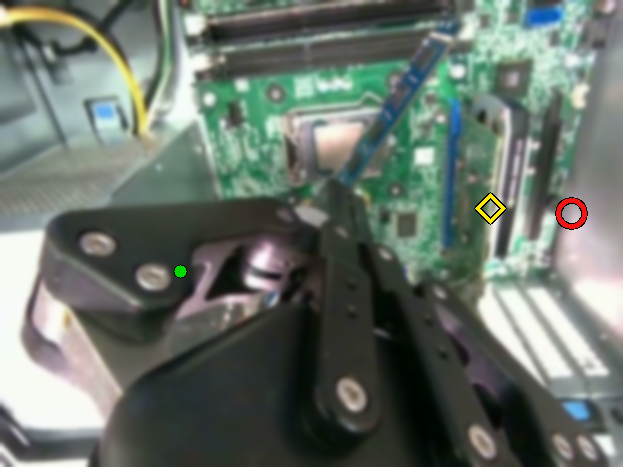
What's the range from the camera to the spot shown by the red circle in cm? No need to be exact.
27 cm.
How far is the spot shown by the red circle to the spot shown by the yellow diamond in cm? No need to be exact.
11 cm.
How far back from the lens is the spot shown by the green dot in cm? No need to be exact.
8 cm.
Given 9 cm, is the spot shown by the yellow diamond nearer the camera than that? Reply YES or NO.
NO.
